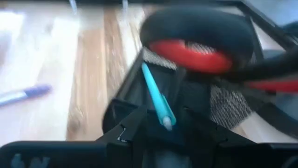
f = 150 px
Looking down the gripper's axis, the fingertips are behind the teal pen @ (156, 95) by 2.8 centimeters.
